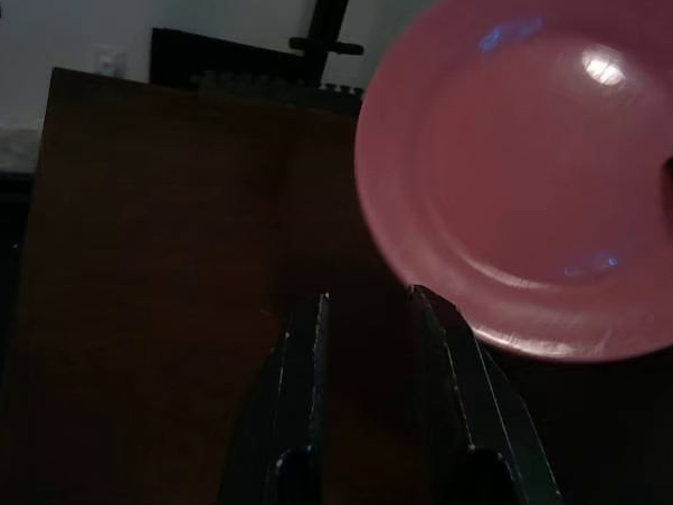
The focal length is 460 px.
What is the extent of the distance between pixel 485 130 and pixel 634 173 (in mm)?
82

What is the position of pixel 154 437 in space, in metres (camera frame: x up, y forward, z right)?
(-0.083, 0.203, -0.081)

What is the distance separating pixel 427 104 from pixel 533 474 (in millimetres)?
226

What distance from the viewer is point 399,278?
21.4 centimetres

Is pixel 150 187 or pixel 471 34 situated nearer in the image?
pixel 471 34

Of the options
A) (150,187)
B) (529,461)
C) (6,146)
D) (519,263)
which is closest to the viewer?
(529,461)

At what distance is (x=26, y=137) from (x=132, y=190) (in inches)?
40.65

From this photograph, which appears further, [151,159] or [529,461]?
[151,159]

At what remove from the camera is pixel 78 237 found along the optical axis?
0.290 metres

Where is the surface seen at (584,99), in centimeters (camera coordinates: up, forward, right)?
(8.1, 24.0, 13.1)

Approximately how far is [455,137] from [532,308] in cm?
10.2

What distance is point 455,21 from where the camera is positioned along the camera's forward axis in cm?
24.8

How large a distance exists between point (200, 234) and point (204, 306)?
0.247 feet

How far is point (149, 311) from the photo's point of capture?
0.847ft

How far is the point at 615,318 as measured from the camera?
226 mm

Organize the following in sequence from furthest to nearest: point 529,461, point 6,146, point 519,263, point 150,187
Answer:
point 6,146 > point 150,187 > point 519,263 > point 529,461

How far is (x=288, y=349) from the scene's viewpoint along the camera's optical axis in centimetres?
8.4

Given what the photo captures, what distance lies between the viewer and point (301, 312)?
3.87 inches

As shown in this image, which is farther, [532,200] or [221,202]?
[221,202]

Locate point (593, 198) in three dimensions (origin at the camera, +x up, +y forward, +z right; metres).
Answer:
(0.029, 0.244, 0.138)

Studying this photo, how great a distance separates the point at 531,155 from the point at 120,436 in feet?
0.809

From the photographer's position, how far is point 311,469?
0.065 meters

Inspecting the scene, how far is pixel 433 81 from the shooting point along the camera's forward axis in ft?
0.839
